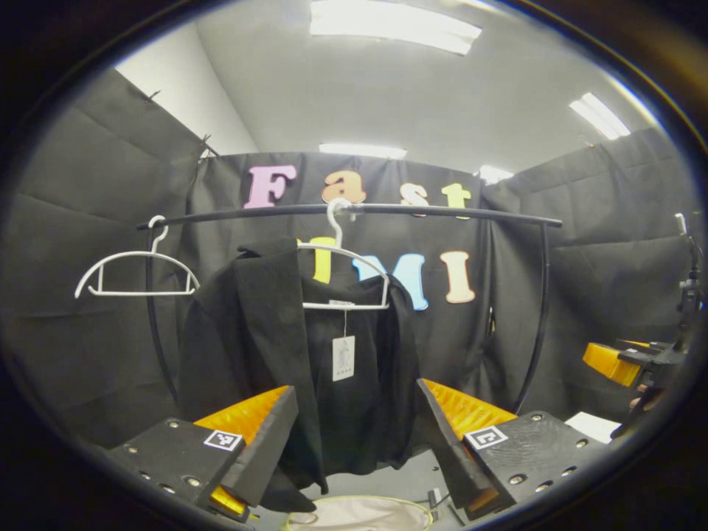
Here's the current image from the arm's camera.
The black garment @ [294, 354] is at a depth of 0.248 m.
The distance between the lens and the black rail @ [353, 209] is 0.390 m.
The nearer to the camera, of the spot at [282, 244] and the spot at [422, 96], is the spot at [282, 244].
